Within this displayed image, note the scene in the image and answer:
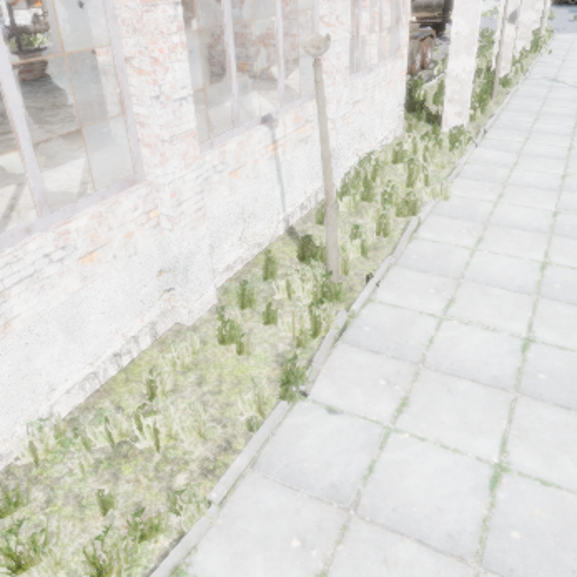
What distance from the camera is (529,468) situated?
479cm

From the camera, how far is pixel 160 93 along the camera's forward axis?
17.4ft

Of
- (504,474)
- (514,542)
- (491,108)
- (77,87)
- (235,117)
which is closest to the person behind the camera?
(514,542)

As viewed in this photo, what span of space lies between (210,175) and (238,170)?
65 cm

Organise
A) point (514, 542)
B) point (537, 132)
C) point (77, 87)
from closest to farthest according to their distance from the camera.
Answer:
point (514, 542) → point (537, 132) → point (77, 87)

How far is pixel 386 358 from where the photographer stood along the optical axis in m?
6.11

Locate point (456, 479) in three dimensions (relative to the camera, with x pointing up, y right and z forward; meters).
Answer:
(-1.63, 1.46, 4.73)

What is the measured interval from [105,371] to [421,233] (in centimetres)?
533

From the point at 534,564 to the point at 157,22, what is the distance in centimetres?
567

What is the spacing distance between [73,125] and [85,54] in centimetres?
751

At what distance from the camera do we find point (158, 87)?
17.3ft

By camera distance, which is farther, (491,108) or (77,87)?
(491,108)

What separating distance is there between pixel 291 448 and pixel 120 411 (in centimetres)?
162

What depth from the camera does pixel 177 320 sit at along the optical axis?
6849 mm

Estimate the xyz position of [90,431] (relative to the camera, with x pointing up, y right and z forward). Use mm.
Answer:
(-1320, -1860, 5195)

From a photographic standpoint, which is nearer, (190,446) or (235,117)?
(190,446)

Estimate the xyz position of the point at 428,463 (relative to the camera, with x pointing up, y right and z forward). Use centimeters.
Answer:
(-154, 126, 489)

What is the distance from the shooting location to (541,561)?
13.5 feet

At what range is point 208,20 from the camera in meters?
14.4

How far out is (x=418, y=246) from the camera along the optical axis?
8299mm

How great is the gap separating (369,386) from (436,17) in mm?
28382

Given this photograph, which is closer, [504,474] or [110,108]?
[504,474]

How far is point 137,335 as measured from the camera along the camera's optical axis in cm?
625
